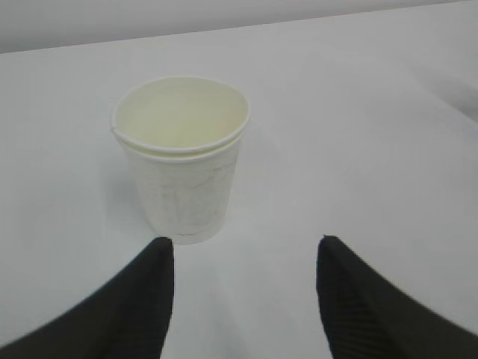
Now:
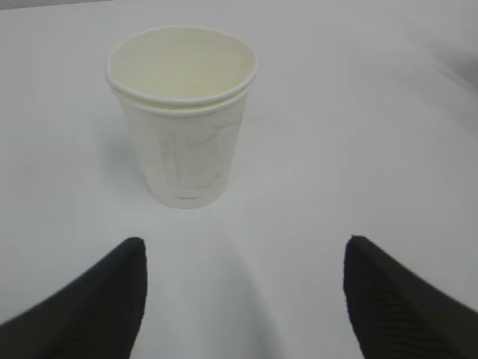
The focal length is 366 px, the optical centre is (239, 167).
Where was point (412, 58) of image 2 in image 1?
[399, 92]
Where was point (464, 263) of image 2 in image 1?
[452, 293]
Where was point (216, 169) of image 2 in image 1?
[213, 207]
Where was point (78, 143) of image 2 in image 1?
[83, 183]
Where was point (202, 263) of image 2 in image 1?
[201, 299]
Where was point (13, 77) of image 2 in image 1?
[20, 119]
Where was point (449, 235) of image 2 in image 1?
[438, 266]
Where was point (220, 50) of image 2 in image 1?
[216, 97]
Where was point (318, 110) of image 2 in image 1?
[310, 144]
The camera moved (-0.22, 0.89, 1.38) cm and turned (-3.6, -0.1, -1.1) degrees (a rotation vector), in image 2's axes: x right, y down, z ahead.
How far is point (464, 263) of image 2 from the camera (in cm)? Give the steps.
Same point in image 1: (452, 293)
Lens distortion: small
Without the rotation = (452, 293) rotated by (3.6, 0.1, 1.1) degrees = (446, 272)
Parallax in x = 446 - 464 = -18 px
Pixels from centre = 446 - 239 = 207 px
Depth = (focal length · move right - pixels from centre · move ahead) / parallax = (366 · (-0.22) - 207 · 1.38) / (-18) = (-80.52 - 285.66) / (-18) = -366.18 / (-18) = 20.3 cm
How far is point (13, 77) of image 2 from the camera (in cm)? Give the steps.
Same point in image 1: (20, 119)
Lens distortion: small
Without the rotation = (20, 119) rotated by (3.6, 0.1, 1.1) degrees = (20, 91)
Parallax in y = 91 - 77 = 14 px
Pixels from centre = 91 - 167 = -76 px
Depth = (focal length · move down - pixels from centre · move ahead) / parallax = (366 · 0.89 - (-76) · 1.38) / 14 = (325.74 - (-104.88)) / 14 = 430.62 / 14 = 30.8 cm
